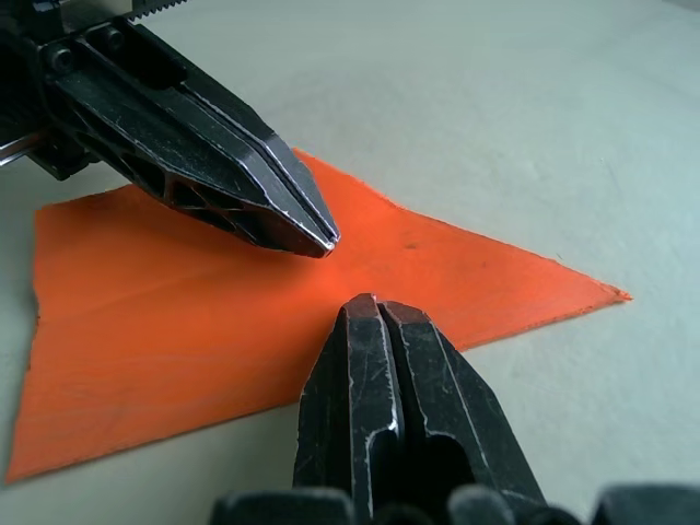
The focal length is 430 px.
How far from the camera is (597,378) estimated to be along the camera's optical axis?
0.313 ft

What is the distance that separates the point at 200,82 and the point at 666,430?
0.132 metres

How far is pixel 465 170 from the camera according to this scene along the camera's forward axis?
0.460ft

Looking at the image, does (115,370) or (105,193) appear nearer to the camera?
(115,370)

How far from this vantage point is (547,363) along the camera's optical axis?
0.098 metres

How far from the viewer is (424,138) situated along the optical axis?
0.499 ft

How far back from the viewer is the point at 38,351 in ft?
0.336

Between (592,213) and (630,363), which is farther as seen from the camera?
(592,213)

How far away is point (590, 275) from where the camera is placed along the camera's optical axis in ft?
0.367

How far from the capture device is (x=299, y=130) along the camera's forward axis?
0.157 meters

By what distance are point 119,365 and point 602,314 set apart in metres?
0.117

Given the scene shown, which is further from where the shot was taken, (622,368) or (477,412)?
(622,368)

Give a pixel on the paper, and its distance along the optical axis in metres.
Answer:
(163, 317), 0.106 metres

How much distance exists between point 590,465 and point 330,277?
7.1 centimetres

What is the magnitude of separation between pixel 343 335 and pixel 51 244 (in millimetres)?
98

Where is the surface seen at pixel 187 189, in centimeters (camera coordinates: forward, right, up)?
(10.4, -4.0, 1.7)

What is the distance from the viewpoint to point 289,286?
11.2 centimetres

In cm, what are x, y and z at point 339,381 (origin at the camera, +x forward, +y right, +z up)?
(6.7, -0.2, -1.9)
